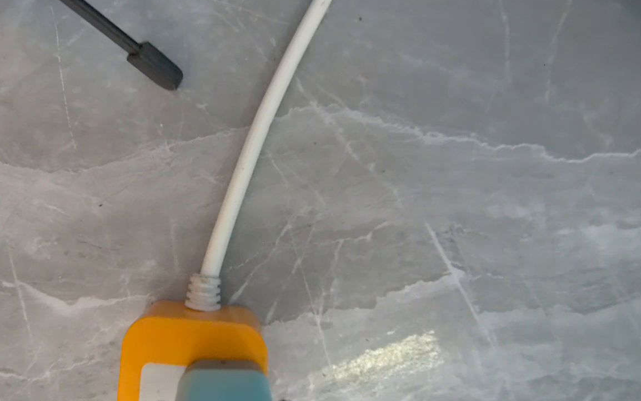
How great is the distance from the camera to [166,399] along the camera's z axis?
111 millimetres

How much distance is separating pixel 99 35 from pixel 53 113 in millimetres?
38

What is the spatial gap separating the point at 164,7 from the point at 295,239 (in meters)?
0.111

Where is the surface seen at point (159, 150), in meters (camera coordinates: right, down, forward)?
(-0.069, -0.020, 0.149)

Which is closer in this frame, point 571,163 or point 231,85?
point 231,85

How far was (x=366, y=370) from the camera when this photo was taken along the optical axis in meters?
0.158

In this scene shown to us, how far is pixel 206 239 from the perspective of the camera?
5.87 inches

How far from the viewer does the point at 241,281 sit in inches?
5.93

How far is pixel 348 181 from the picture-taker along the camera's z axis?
0.164m

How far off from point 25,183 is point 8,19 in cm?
7.1

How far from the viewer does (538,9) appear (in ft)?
0.621

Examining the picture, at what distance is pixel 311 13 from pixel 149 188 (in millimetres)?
99

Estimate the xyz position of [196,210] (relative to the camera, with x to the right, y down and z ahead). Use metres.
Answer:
(-0.052, 0.004, 0.149)

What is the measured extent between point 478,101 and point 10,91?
7.94 inches

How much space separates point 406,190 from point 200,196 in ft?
0.282

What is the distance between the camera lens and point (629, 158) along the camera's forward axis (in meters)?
0.189

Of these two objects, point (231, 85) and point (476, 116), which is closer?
point (231, 85)

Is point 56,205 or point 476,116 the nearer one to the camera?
point 56,205

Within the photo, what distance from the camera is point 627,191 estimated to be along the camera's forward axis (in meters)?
0.188

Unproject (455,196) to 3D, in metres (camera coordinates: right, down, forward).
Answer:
(0.052, -0.001, 0.173)

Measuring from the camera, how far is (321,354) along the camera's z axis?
0.507ft
